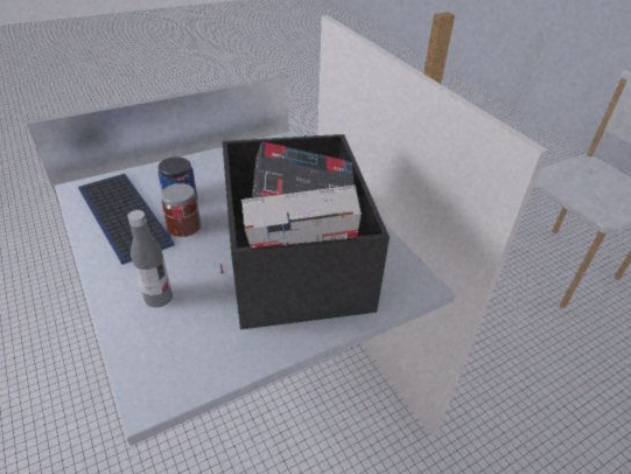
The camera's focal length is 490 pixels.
Q: distance camera the keyboard at (x=114, y=210)
A: 1.31 m
Q: Estimate the distance that separates the jar at (x=181, y=210) and the bottle at (x=148, y=263).
A: 0.23 m
Q: Checking: how far is the spot at pixel (x=306, y=232) from the keyboard at (x=114, y=210)?
A: 0.66 m
Q: Report the depth value at the jar at (x=181, y=210).
A: 1.20 m
Q: the depth at the box at (x=302, y=217)?
A: 0.85 m
Q: Judge whether the spot at pixel (x=228, y=276) lies more than 0.8 m away from the camera. Yes or no?
A: yes
Q: What's the range from the camera to the bottle at (x=148, y=263)?
A: 1.00 m
Q: What's the as-the-crow-flies distance from the spot at pixel (x=100, y=181) to the box at (x=302, y=217)?
A: 0.81 m
